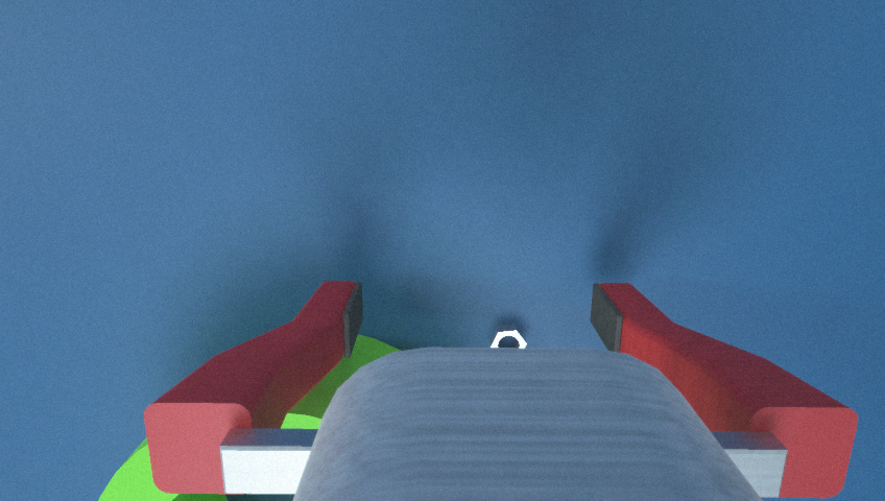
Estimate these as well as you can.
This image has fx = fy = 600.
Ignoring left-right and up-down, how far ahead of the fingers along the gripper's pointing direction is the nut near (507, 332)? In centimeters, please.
0.8 cm

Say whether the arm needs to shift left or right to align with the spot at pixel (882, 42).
right

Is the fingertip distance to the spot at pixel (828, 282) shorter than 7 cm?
no

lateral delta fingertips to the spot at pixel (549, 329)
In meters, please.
0.024 m to the right

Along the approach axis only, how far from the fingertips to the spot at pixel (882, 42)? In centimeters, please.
0.8 cm

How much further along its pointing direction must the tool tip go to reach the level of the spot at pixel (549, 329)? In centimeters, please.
1.3 cm

